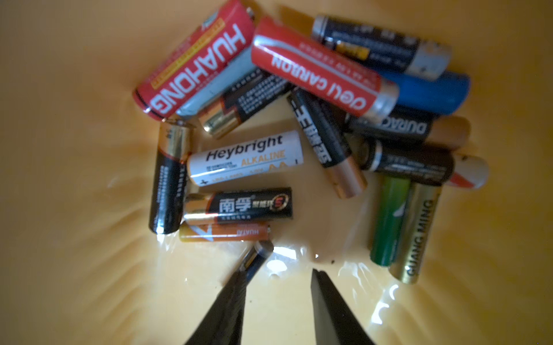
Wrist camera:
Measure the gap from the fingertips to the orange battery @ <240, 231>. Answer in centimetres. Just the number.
2.9
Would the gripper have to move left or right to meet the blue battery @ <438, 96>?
right
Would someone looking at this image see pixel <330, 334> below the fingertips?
yes
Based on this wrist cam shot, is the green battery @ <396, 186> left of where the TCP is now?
no
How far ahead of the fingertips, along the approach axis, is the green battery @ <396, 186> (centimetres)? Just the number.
1.4
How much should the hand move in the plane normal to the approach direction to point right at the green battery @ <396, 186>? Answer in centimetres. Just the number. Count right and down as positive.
[5.4, -4.3]
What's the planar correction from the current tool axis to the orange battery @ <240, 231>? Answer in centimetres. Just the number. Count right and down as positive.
[-1.8, -2.1]
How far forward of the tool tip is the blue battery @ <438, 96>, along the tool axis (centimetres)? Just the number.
1.0
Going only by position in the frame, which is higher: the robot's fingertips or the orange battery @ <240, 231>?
the orange battery @ <240, 231>
